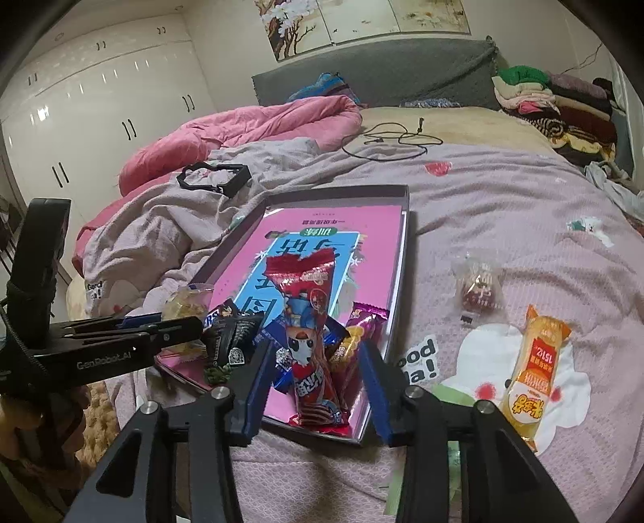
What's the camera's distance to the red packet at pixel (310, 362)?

The camera is 12.2 centimeters from the red packet at pixel (310, 362).

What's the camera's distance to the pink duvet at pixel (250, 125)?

The camera is 81.9 centimeters from the pink duvet at pixel (250, 125).

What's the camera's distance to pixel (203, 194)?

The camera is 39.3 centimeters from pixel (203, 194).

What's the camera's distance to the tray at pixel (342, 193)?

The camera is 34.2 centimeters from the tray at pixel (342, 193).

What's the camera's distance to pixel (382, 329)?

The camera is 18.8 centimeters from pixel (382, 329).

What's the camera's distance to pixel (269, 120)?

The camera is 79.4 centimeters from pixel (269, 120).

